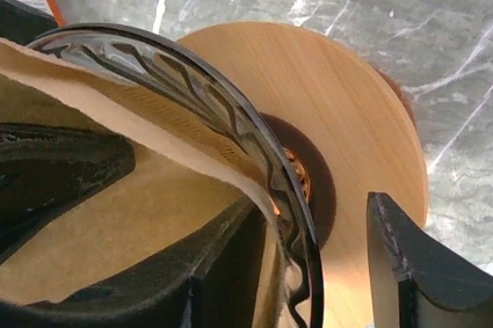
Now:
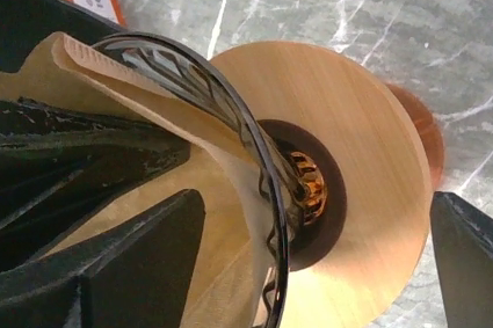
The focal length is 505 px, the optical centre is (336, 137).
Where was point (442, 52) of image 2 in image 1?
[408, 21]
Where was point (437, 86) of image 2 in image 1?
[405, 57]
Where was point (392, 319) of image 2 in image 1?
hidden
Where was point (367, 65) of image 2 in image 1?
[329, 38]
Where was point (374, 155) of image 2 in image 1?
[358, 139]
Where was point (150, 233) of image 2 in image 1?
on the gripper
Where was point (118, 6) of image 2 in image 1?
out of view
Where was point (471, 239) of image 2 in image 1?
on the gripper
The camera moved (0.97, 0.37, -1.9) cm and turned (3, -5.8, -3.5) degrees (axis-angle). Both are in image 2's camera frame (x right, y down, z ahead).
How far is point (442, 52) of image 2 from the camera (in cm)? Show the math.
Match in image 1: (408, 21)
Lens distortion: small
Corrected for the turn = (408, 21) rotated by (-3, 5.8, 3.5) degrees = (466, 53)
Disparity in x = 466 - 442 = 24 px
Pixels from centre = 466 - 336 = 130 px
Depth = (focal length * move right - pixels from centre * move ahead) / disparity = (505 * 0.97 - 130 * (-1.9)) / 24 = (489.85 - (-247)) / 24 = 736.85 / 24 = 30.7 cm
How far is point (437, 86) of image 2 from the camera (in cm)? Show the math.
Match in image 1: (405, 57)
Lens distortion: small
Corrected for the turn = (405, 57) rotated by (-3, 5.8, 3.5) degrees = (461, 89)
Disparity in x = 461 - 437 = 24 px
Pixels from centre = 461 - 336 = 125 px
Depth = (focal length * move right - pixels from centre * move ahead) / disparity = (505 * 0.97 - 125 * (-1.9)) / 24 = (489.85 - (-237.5)) / 24 = 727.35 / 24 = 30.3 cm
